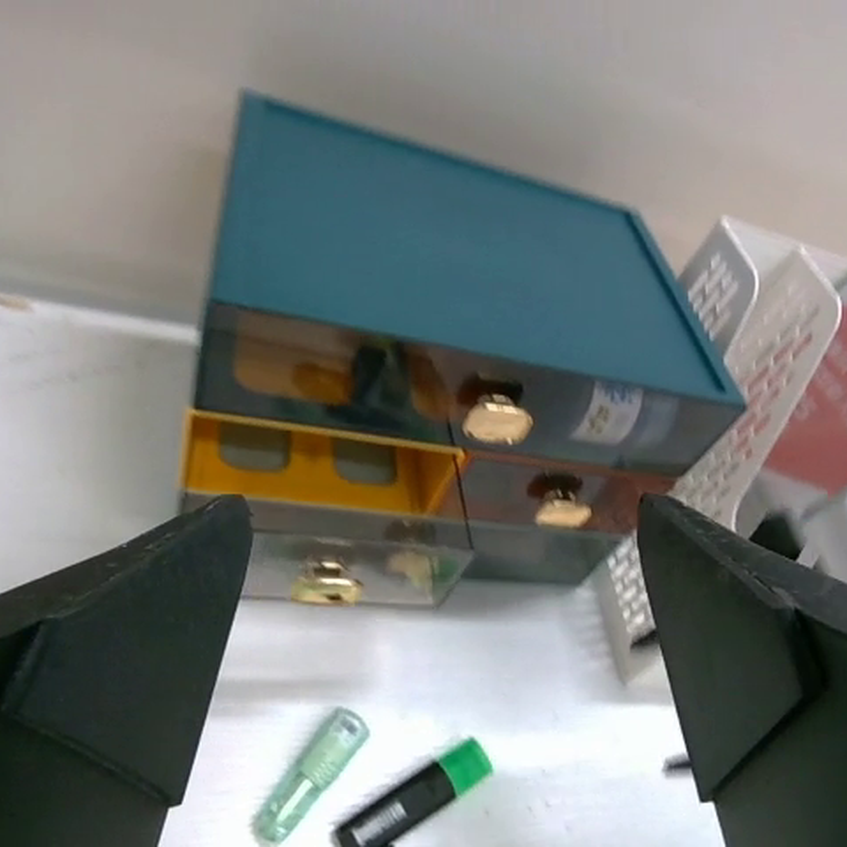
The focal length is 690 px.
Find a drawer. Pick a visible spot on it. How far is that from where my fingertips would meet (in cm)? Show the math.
Where the fingertips would meet: pixel (438, 508), depth ~ 14.9 cm
Drawer: pixel (306, 569), depth ~ 36.8 cm
Ahead = object depth - fingertip depth = 36.8 - 14.9 = 21.9 cm
Right of the fingertips ~ -7.9 cm
Down from the fingertips ~ 5.6 cm
Straight-line distance = sqrt(ahead**2 + right**2 + down**2) = sqrt(21.9**2 + (-7.9)**2 + 5.6**2) = 23.9 cm
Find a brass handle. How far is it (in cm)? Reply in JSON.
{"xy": [493, 422], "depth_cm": 39.4}
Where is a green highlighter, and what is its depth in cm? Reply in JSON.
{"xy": [344, 733], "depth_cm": 42.8}
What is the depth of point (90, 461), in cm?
50.2
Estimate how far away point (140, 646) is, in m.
0.100
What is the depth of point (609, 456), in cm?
45.6
